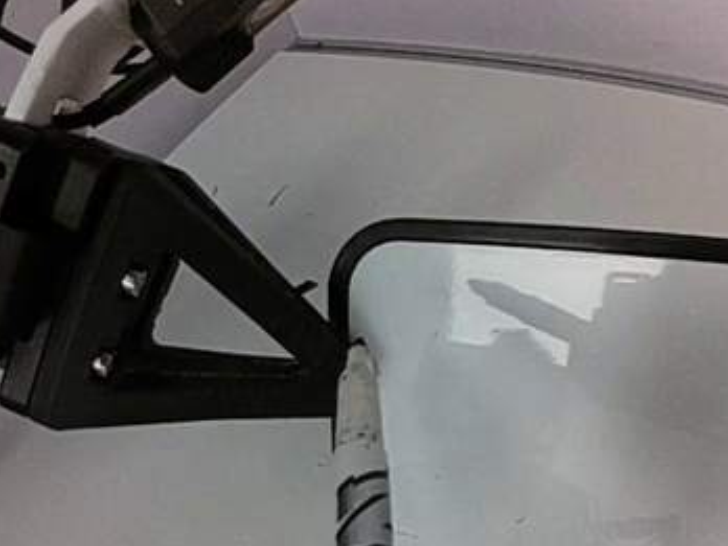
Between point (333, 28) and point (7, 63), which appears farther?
point (333, 28)

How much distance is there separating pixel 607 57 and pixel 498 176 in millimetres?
177

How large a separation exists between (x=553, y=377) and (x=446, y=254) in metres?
0.040

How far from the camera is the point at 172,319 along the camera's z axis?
0.473m

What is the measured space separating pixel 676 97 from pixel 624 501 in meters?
0.407

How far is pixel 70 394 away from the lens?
16.3 cm

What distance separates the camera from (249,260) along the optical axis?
0.174 m

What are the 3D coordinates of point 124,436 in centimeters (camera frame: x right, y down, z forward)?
(-14.7, 9.8, 41.6)

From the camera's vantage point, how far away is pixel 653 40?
0.518 metres

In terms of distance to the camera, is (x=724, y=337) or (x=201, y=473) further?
(x=201, y=473)

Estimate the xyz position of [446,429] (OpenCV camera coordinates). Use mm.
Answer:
(22, 41, 185)

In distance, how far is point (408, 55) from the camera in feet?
2.141

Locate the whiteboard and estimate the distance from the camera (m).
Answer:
(720,540), 0.158 m

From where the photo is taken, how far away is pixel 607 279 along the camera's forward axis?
16.1 centimetres

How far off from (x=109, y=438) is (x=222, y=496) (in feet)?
0.327

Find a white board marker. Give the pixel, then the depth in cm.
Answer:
[360, 540], 9.8 cm

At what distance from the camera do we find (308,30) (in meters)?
0.734

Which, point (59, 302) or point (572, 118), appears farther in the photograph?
point (572, 118)

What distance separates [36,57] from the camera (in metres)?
0.153
